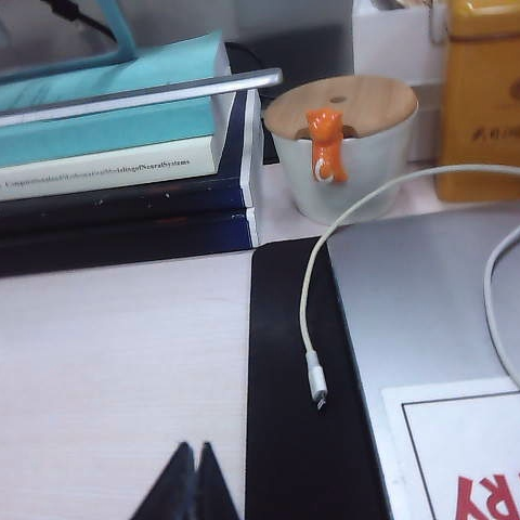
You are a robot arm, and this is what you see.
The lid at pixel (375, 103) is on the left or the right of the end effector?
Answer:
Right.
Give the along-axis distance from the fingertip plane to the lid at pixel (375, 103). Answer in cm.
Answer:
28.4 centimetres.
